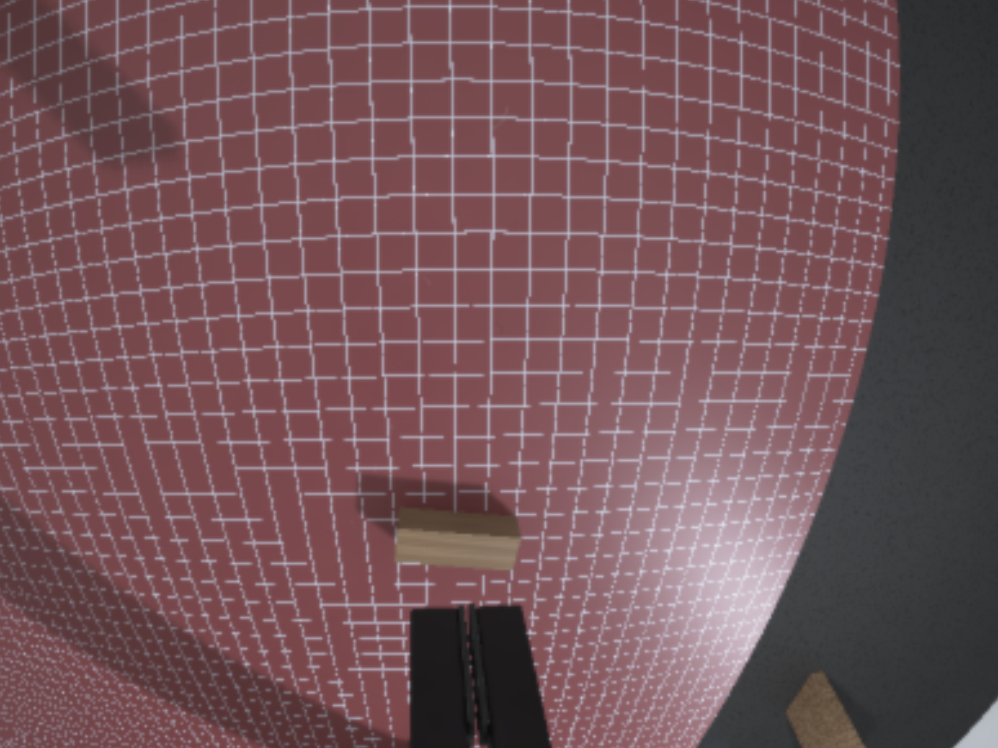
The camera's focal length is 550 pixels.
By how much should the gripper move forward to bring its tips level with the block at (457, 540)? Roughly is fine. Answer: 0.08 m.
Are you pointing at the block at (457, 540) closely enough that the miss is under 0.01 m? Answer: No.
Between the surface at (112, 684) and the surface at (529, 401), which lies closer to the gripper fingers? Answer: The surface at (529, 401).
